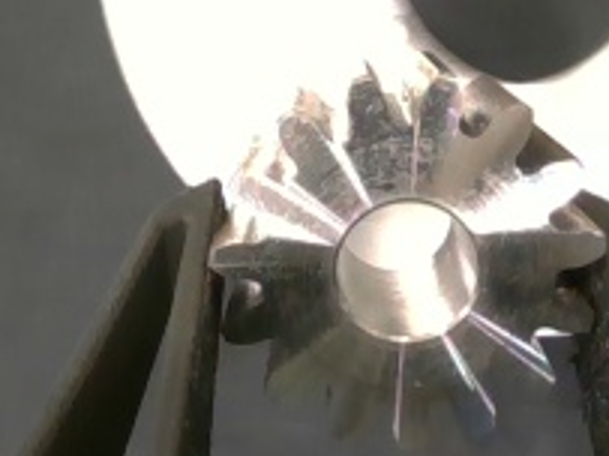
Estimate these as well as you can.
> Which one is more in the foreground, the point at (538, 271) or the point at (148, 199)?
The point at (538, 271)
> Depth estimate for the point at (247, 256), please. Measure in mm.
Approximately 105 millimeters
> Between the point at (277, 175) and the point at (247, 256), what's the distance? Measure in mm.
Approximately 9 millimeters
> Depth of the point at (427, 397) from the viewer? Measure in mm.
Approximately 108 millimeters
> hey which is further back, the point at (172, 106) or the point at (277, 175)
The point at (172, 106)
> What is the direct line distance between the point at (538, 271) and the point at (148, 199)? Measure in mm.
Approximately 94 millimeters
> Camera-to-point at (169, 13) range? Measure in mm.
Approximately 168 millimeters
